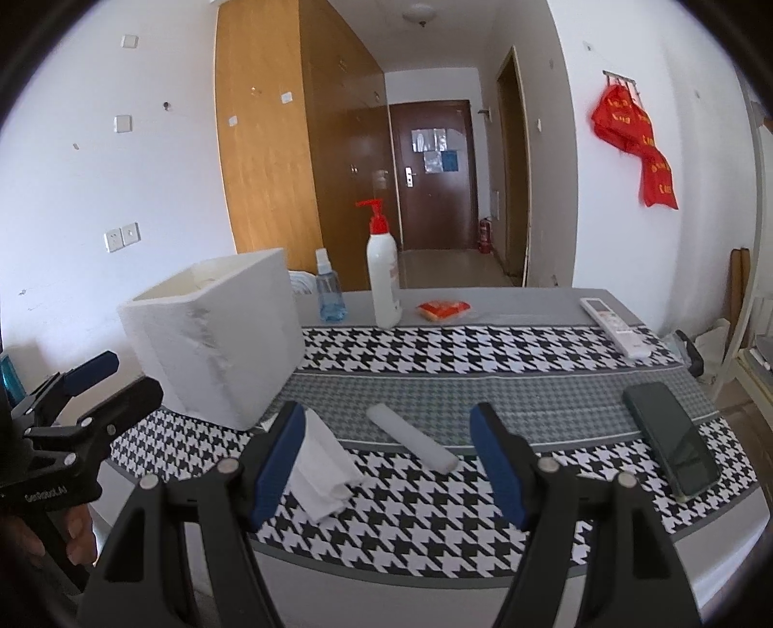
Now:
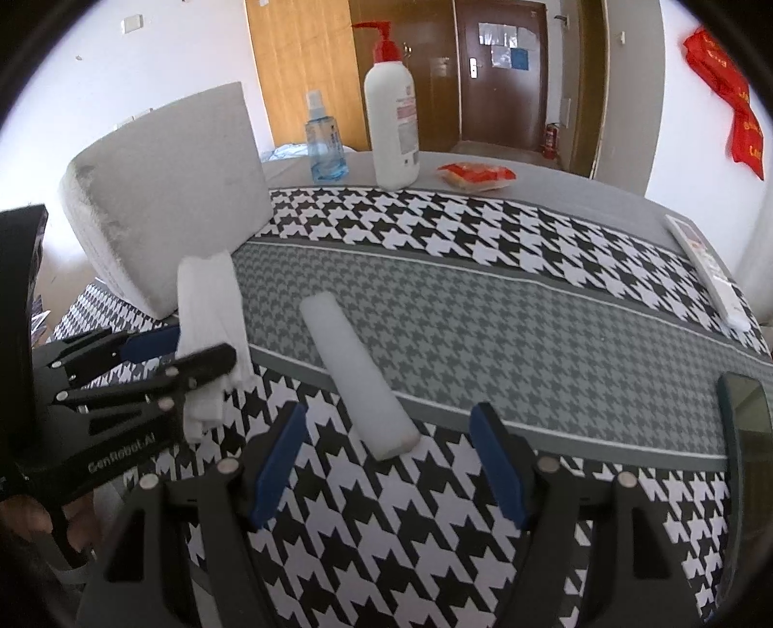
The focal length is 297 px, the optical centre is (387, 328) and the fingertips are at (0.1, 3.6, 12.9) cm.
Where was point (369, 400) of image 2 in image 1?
[429, 449]
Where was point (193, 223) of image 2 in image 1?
[265, 359]
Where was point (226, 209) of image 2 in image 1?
[282, 349]
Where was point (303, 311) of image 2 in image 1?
[369, 416]
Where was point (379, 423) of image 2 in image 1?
[438, 458]
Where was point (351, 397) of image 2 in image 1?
[418, 451]
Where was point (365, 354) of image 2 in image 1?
[417, 430]
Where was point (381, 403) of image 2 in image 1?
[436, 449]
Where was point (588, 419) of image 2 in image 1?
[537, 435]
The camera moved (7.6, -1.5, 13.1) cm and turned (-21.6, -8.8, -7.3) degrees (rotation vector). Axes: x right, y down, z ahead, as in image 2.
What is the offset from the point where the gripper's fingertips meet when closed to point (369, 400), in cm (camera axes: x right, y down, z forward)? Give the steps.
Match in image 1: (429, 449)
Lens distortion: small
Without the rotation = (429, 449) rotated by (21.6, 8.8, 7.3) degrees = (464, 340)
Disparity in x = 464 - 369 = 95 px
Pixels from centre = 464 - 387 = 77 px
Depth = (focal length * move right - pixels from centre * move ahead) / disparity = (297 * 7.6 - 77 * 13.1) / 95 = (2257.2 - 1008.7) / 95 = 1248.5 / 95 = 13.1 cm
Right of the camera = (x - centre x) * depth / focal length = (369 - 387) * 13.1 / 297 = -0.8 cm
Down from the camera = (y - centre y) * depth / focal length = (400 - 328) * 13.1 / 297 = 3.2 cm
Offset = (right, down, depth) - fingertips = (-0.8, 3.2, 13.1) - (0.1, 3.6, 12.9) = (-0.9, -0.4, 0.2) cm
Would closing now pinch that exact spot? yes
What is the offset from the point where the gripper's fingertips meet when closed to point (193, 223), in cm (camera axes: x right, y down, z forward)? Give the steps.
Match in image 1: (265, 359)
Lens distortion: too large to triangulate
Depth by eye ≈ 19.8 cm
Right of the camera ≈ -16.3 cm
Down from the camera ≈ -8.8 cm
Offset = (right, down, depth) - fingertips = (-16.3, -8.8, 19.8) - (0.1, 3.6, 12.9) = (-16.4, -12.4, 6.9) cm
Would closing now pinch that exact spot? no
